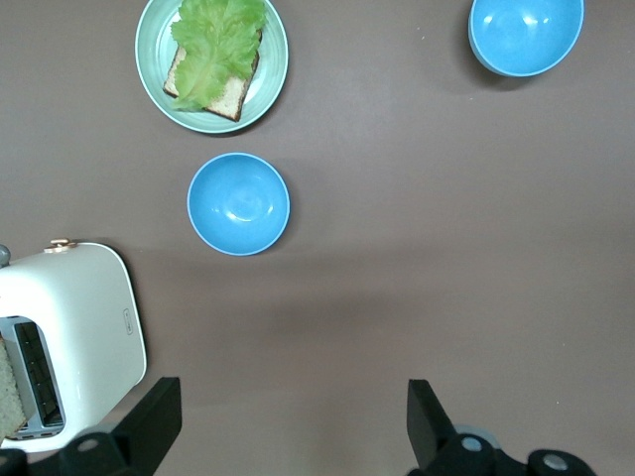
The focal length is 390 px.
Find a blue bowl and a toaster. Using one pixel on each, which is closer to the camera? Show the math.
Blue bowl: at (239, 205), depth ≈ 54.7 cm
Toaster: at (69, 316), depth ≈ 43.2 cm
Compare the depths: 43.2 < 54.7
Closer: toaster
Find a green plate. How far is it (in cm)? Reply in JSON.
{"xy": [155, 47], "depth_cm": 51.0}
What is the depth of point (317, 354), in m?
0.598
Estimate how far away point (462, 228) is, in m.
0.559
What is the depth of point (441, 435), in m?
0.113
